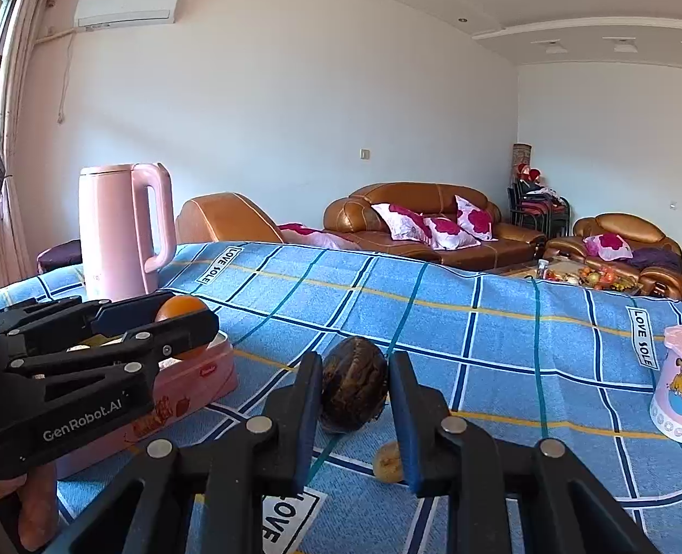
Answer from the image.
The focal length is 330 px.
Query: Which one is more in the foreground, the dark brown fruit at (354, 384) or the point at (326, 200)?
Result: dark brown fruit at (354, 384)
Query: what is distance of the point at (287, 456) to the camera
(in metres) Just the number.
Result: 0.07
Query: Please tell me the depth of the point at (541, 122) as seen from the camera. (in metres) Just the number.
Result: 3.47
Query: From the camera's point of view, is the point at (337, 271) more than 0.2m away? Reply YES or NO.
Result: YES
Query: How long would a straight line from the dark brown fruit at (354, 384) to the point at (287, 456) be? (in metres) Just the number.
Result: 0.05
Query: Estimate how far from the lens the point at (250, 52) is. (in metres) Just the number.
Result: 2.05
